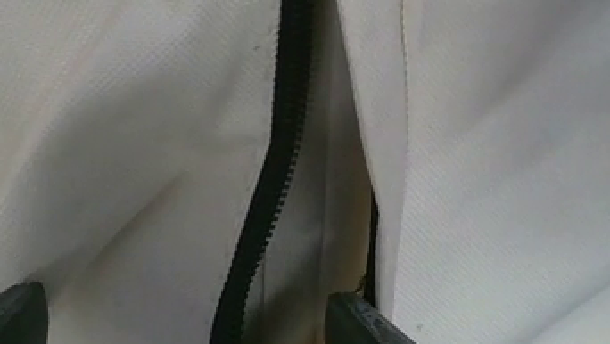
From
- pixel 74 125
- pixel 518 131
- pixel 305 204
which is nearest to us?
pixel 74 125

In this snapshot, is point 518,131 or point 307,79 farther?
point 518,131

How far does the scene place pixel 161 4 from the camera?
0.429 feet

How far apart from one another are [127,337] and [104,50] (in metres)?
0.064

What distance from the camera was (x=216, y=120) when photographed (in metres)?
0.144

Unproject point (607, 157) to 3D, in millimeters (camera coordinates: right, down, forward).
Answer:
(74, -4, 199)

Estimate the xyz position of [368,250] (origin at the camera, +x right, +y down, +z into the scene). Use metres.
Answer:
(0.013, 0.017, 0.174)

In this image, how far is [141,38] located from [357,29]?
38 mm

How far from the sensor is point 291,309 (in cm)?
17.5

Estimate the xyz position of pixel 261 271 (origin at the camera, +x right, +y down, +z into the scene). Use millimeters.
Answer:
(-10, 21, 165)

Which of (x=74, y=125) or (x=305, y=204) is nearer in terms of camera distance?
(x=74, y=125)

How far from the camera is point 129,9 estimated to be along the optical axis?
0.428ft

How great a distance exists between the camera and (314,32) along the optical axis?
0.468 ft

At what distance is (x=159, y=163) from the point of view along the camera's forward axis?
144 mm

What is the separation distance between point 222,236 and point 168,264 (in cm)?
1.3

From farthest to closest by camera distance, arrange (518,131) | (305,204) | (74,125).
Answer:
(518,131)
(305,204)
(74,125)

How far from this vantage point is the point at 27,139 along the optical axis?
0.440 feet

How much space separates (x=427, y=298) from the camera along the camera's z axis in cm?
19.7

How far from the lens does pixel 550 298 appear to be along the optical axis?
22.2 cm

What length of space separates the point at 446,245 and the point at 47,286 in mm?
95

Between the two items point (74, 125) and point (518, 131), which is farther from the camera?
point (518, 131)

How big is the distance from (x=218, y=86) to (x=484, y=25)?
60 millimetres
